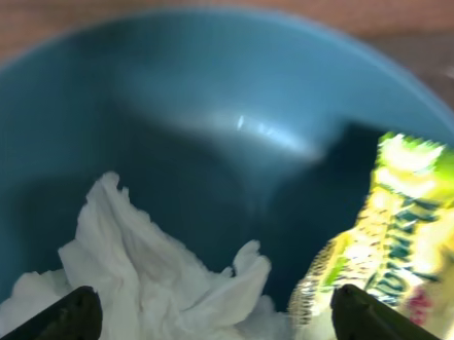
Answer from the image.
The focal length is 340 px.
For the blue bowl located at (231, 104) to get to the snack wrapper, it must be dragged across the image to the right.
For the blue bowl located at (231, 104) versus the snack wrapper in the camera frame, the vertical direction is up.
